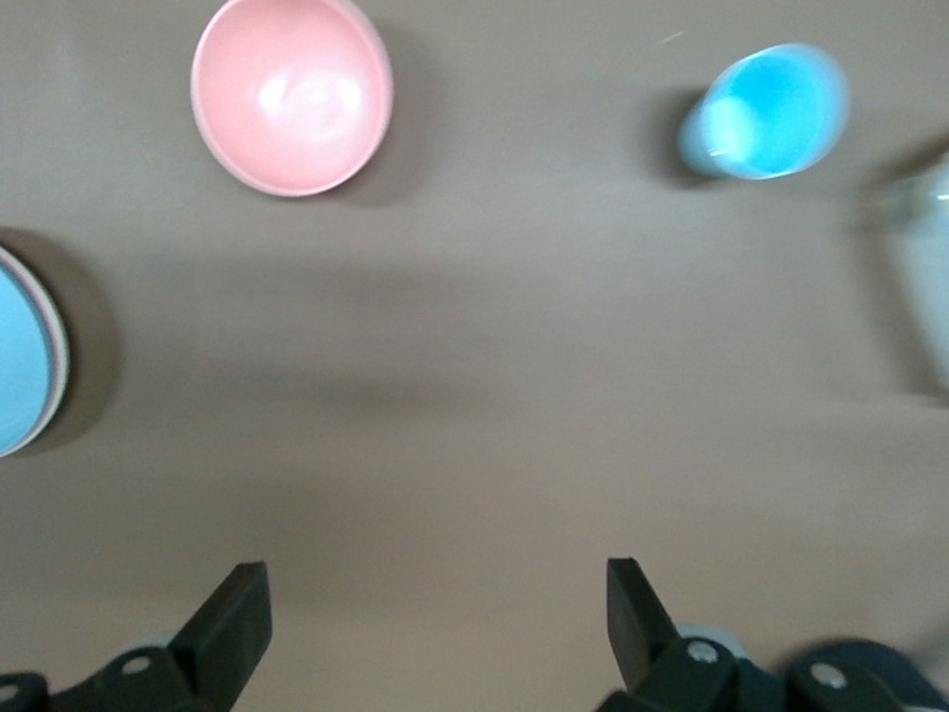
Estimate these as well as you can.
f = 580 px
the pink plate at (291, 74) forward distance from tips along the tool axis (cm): 28.2
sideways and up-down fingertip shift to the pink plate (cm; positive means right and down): [-12.3, -23.6]
